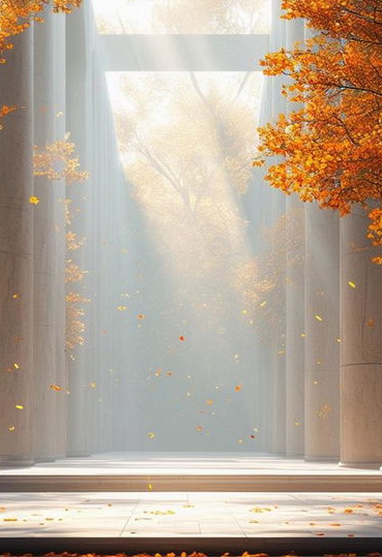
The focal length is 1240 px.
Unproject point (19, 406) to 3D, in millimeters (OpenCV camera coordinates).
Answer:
(-3413, 2547, 24644)

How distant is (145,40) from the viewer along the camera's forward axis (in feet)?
193

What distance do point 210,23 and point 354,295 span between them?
146ft

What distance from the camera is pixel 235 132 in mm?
65530

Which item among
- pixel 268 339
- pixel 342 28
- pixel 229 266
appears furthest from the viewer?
pixel 229 266

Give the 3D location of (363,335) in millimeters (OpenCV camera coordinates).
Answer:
(3339, 1097, 23982)

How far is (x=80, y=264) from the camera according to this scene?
42.2 m

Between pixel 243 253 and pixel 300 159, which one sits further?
pixel 243 253

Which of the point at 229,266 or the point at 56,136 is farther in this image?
the point at 229,266

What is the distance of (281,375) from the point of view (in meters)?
48.2

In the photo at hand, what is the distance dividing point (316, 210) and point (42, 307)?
24.7 feet

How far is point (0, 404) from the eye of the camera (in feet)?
80.6

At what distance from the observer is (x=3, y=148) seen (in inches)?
974

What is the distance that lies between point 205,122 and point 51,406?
36797mm

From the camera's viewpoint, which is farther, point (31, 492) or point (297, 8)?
point (31, 492)

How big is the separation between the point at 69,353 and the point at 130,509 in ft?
83.5

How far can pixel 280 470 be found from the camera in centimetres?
2451

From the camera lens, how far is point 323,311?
32.5m

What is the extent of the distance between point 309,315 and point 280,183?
18889 millimetres

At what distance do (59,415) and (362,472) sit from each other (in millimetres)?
16201

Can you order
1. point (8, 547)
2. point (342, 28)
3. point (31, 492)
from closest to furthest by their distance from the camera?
point (8, 547)
point (342, 28)
point (31, 492)

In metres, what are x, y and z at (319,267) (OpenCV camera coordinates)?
(3.33, -0.30, 32.14)

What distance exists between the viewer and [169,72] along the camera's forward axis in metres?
67.4
